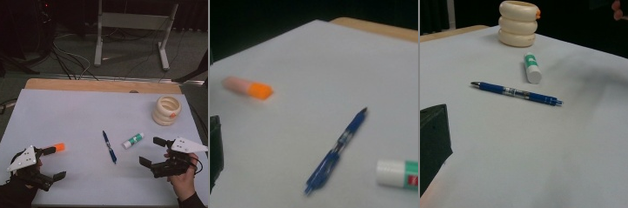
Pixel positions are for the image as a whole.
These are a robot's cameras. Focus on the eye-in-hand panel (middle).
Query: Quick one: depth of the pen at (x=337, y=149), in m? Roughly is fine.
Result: ~0.27 m
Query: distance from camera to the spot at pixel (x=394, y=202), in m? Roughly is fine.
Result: ~0.22 m
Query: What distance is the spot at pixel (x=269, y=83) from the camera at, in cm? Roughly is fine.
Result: ~44 cm
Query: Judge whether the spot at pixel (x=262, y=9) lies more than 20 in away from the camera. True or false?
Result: true
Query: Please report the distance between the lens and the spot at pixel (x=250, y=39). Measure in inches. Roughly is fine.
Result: ~50 in
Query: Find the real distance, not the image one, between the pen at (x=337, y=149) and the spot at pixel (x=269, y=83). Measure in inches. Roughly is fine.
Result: ~9 in
